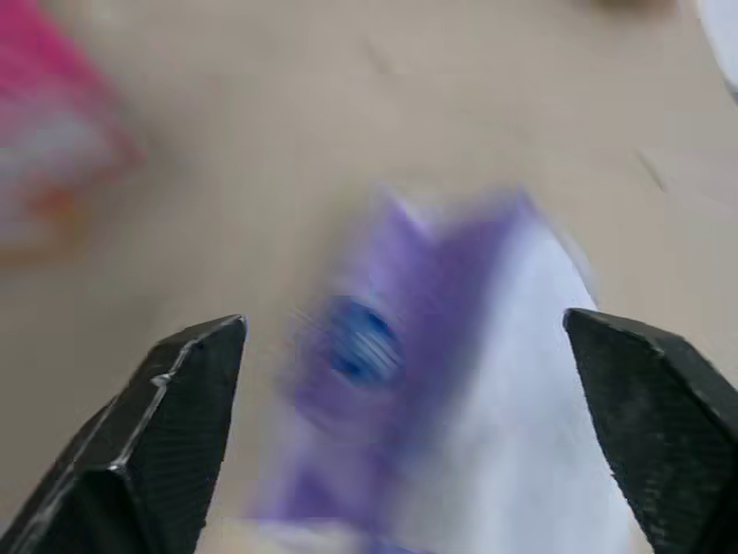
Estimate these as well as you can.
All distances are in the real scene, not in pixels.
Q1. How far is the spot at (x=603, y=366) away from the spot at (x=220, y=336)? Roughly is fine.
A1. Roughly 3 inches.

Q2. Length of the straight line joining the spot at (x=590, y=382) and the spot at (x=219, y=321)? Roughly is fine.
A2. Roughly 3 inches.

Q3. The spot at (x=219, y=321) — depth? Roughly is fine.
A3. Roughly 4 inches.

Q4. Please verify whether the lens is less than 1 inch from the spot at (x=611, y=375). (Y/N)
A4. N.

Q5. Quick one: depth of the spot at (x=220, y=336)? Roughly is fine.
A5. Roughly 3 inches.

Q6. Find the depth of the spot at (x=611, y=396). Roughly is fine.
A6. Roughly 3 inches.

